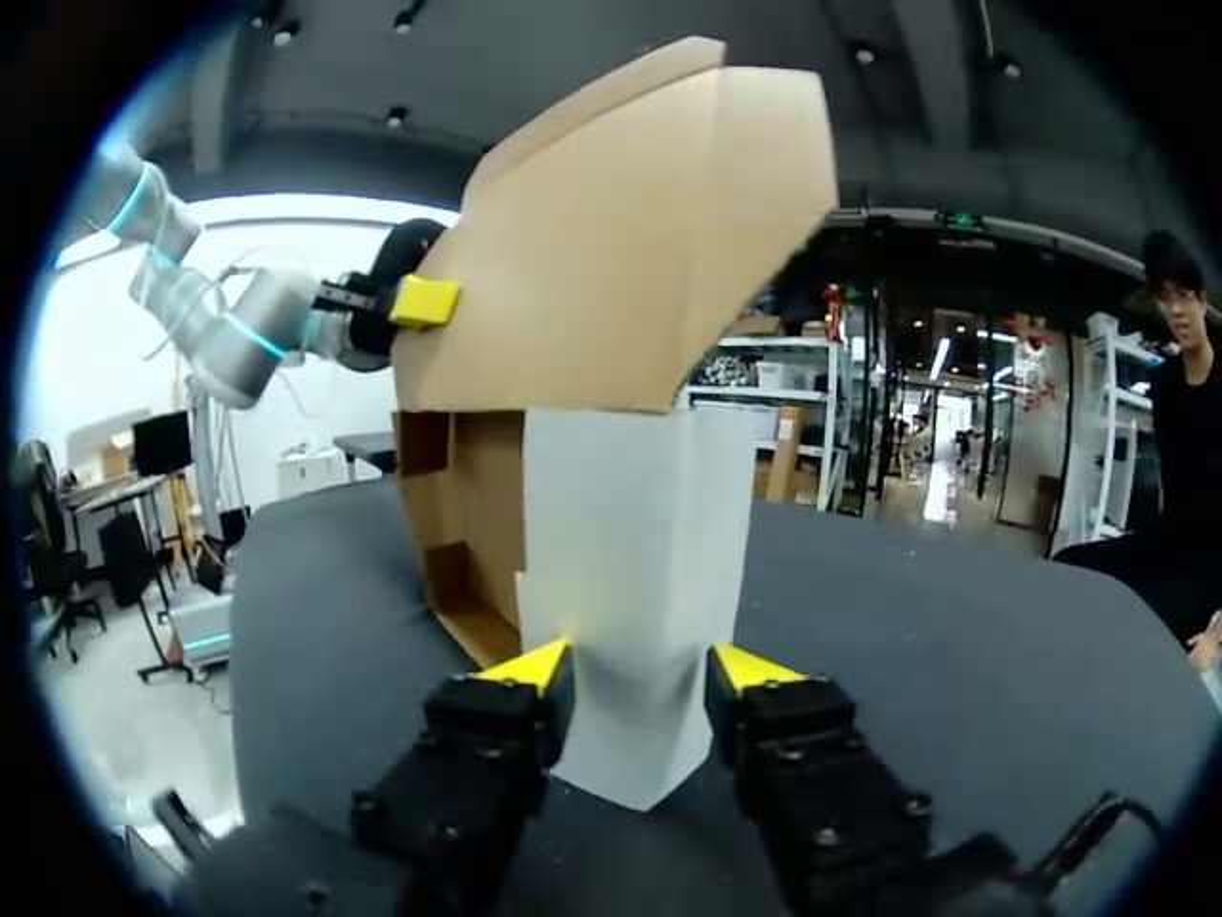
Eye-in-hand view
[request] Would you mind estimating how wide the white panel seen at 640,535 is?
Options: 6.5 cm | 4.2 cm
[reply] 6.5 cm
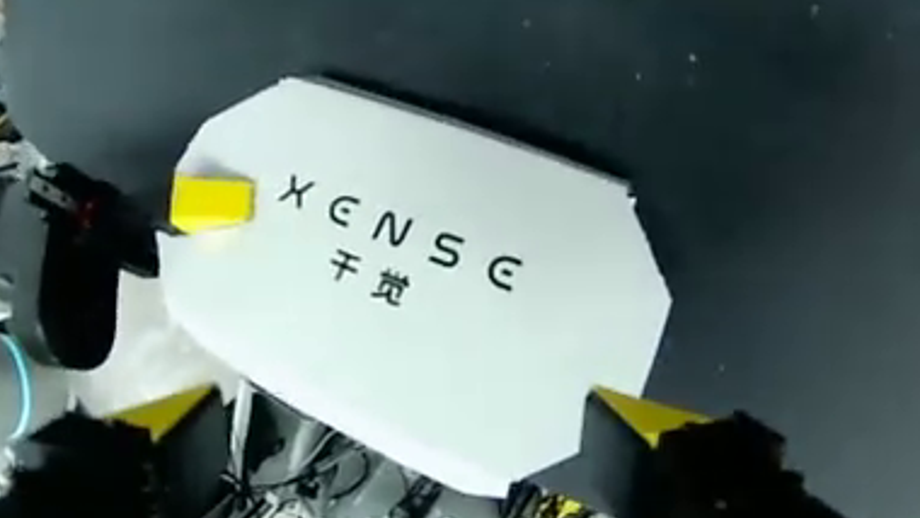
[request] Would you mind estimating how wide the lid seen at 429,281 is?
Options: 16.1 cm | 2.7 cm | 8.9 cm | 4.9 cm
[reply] 16.1 cm
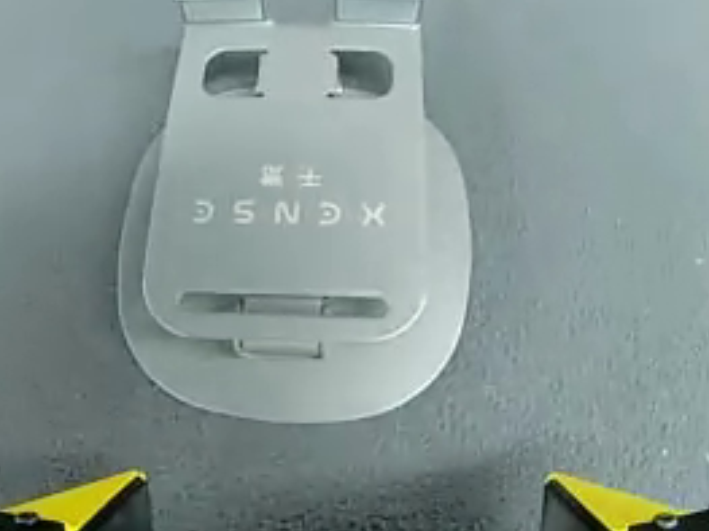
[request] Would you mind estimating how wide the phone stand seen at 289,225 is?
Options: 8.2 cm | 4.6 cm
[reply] 8.2 cm
